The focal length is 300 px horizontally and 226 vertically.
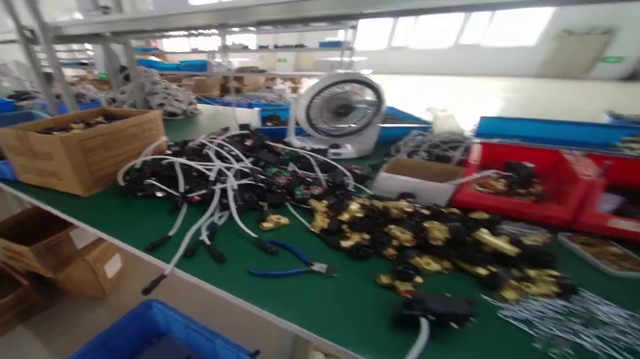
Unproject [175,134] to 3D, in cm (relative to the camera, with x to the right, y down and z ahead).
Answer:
(-69.0, -29.3, 135.5)

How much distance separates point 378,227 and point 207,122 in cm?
126.1

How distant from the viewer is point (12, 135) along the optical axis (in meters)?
0.490

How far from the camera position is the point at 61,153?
498 mm

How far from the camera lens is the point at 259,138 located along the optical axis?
696 mm

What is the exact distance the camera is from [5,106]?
1286 millimetres

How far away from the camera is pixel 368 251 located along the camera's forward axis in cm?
48.8

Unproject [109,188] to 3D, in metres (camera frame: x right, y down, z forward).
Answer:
(-0.463, 0.023, 0.582)

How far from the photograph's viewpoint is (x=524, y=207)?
2.046ft

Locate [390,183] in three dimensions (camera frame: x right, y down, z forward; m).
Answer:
(0.126, 0.012, 0.655)

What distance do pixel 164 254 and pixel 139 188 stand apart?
25.6 centimetres

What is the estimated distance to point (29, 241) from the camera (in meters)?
0.786

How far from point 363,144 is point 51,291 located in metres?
1.257

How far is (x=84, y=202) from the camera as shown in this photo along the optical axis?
1.951ft

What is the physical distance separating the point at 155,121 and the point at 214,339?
0.801 metres

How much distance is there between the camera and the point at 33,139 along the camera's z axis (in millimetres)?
483
